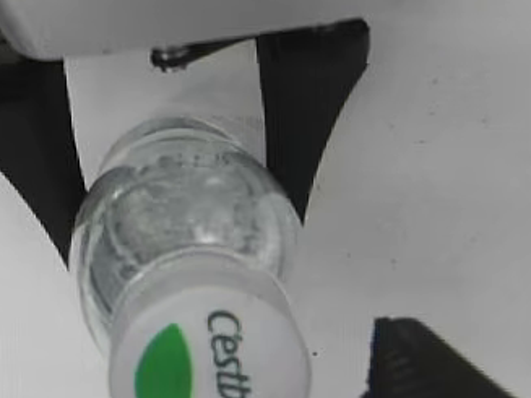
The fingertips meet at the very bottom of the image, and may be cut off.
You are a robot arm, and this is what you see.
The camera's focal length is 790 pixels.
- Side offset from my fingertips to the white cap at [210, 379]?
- 0.2 inches to the right
